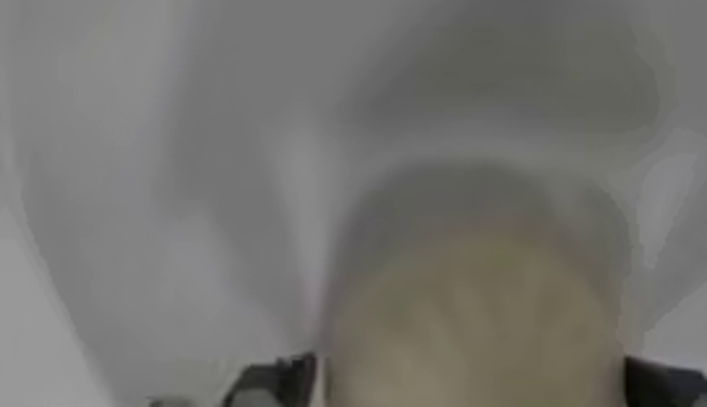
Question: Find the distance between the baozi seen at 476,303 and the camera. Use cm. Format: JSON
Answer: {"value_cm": 23.4}

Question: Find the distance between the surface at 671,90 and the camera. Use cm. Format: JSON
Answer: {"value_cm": 22.8}

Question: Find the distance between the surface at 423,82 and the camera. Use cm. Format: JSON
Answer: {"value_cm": 23.1}

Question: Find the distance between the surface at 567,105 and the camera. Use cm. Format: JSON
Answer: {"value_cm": 23.0}

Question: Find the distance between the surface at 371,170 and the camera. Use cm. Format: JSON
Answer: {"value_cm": 23.5}

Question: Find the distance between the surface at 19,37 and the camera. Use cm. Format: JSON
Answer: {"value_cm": 23.8}

